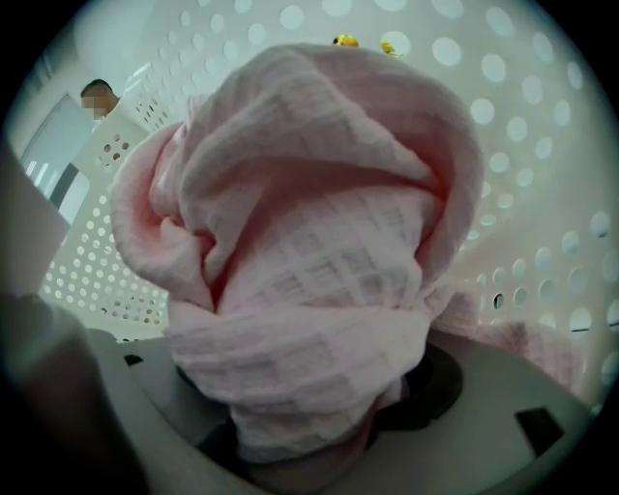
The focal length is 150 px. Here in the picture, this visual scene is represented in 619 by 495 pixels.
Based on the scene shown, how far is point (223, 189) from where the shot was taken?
0.076 metres
